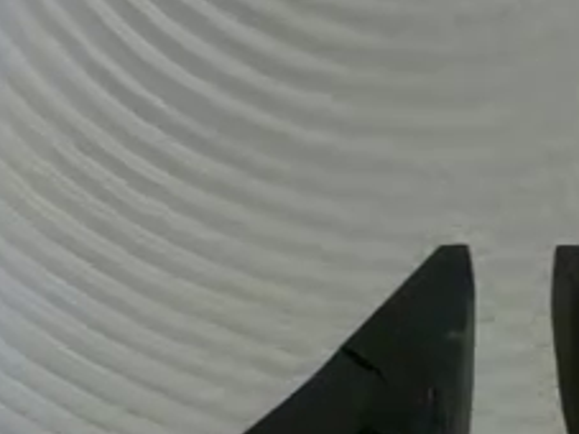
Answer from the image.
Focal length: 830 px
Question: Need depth of the spot at <542, 279> from the camera. Report lengths in inches.
Answer: 5.3

Question: Need depth of the spot at <381, 363> from the camera. Report lengths in inches.
Answer: 2.9

Question: Need depth of the spot at <218, 151> from the camera. Report lengths in inches.
Answer: 5.7

Question: Need depth of the spot at <200, 348> from the camera. Report lengths in inches.
Answer: 6.1

Question: Need depth of the spot at <225, 205> from the camera. Report lengths in inches.
Answer: 5.8

Question: Need depth of the spot at <529, 412> from the camera. Report lengths in inches.
Answer: 5.5

Question: Depth estimate for the spot at <62, 358>, please. Report lengths in inches.
Answer: 6.4

